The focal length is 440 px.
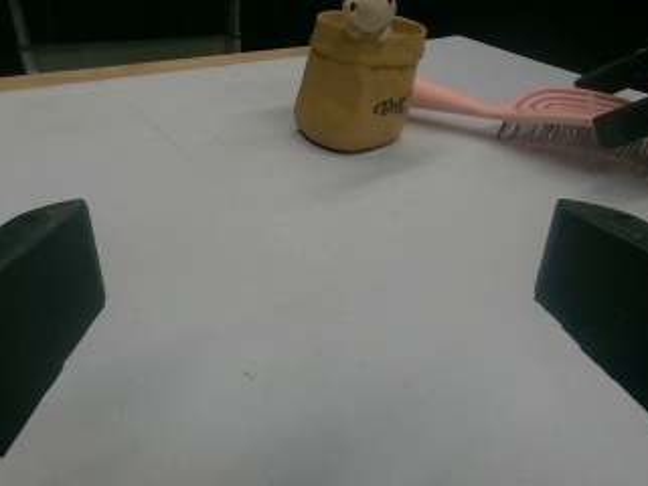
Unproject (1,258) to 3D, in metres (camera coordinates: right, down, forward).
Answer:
(-0.046, 0.002, 0.060)

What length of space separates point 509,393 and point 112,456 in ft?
0.448

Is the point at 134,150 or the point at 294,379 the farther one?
the point at 134,150

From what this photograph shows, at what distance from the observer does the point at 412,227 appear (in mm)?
245

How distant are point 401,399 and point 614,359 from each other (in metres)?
0.088

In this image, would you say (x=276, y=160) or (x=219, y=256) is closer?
(x=219, y=256)

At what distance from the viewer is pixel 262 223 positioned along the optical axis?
23.0 cm

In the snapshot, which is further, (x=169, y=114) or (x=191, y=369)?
(x=169, y=114)

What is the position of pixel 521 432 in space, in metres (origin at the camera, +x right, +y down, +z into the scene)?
(0.067, 0.064, 0.152)

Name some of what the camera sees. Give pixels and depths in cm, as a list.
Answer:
- pouch [357, 82]: 27.8 cm

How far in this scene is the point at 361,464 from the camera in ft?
0.443

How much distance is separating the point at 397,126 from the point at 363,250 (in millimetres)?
131

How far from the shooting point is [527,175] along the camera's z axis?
0.318m

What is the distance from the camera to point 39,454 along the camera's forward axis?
12.2 cm

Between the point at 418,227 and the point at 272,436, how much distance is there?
0.145m

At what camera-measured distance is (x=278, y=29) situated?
178.6 cm

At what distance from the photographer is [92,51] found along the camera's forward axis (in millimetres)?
1466

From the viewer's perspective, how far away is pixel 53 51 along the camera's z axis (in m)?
1.381
